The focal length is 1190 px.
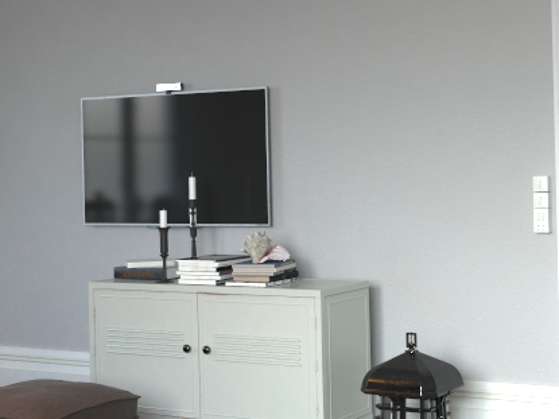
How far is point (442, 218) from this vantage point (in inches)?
189

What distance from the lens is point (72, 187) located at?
5.86 meters

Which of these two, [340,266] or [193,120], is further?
[193,120]

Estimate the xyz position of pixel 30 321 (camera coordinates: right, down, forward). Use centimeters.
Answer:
(-123, 55, 605)

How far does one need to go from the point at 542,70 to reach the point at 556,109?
0.57ft

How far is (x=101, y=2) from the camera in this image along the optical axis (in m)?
5.71

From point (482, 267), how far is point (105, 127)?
1.99m

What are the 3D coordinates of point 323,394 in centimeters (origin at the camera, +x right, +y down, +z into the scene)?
(17, 69, 453)

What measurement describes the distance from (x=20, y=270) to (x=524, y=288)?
2.67 m

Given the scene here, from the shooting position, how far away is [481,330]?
4.72 metres

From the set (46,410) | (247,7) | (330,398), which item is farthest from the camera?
(247,7)

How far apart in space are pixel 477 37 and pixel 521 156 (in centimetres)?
51

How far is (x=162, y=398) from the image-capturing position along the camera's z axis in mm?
4946

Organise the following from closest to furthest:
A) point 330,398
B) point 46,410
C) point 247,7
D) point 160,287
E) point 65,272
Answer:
point 46,410
point 330,398
point 160,287
point 247,7
point 65,272

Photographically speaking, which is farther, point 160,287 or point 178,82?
point 178,82

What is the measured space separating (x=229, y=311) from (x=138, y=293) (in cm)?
46

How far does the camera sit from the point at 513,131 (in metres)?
4.60

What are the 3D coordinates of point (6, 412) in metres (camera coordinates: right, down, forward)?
(-0.93, 0.69, 4.19)

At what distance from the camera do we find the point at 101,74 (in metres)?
5.73

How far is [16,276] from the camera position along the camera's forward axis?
6.09 metres

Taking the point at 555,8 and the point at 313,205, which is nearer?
the point at 555,8

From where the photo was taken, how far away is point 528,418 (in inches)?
180

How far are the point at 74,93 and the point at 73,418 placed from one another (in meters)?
2.08
